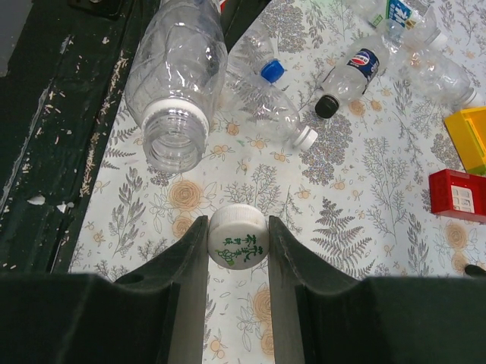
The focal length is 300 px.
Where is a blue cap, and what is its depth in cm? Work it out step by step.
Pixel: (272, 71)
Edges: (265, 78), (280, 64)
Apparent size = √((280 - 265)² + (78 - 64)²) = 21 px
Physical size ≈ 2.7 cm
Depth = focal length × physical size / apparent size = 300 × 2.7 / 21 = 38.6 cm
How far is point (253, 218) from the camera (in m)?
0.129
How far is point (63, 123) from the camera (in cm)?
37.4
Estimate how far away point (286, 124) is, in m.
0.415
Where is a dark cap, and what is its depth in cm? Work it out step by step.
Pixel: (328, 105)
Edges: (319, 115), (334, 97)
Apparent size = √((334 - 319)² + (115 - 97)²) = 23 px
Physical size ≈ 3.2 cm
Depth = focal length × physical size / apparent size = 300 × 3.2 / 23 = 41.7 cm
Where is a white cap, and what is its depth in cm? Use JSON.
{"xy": [238, 239], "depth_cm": 12.9}
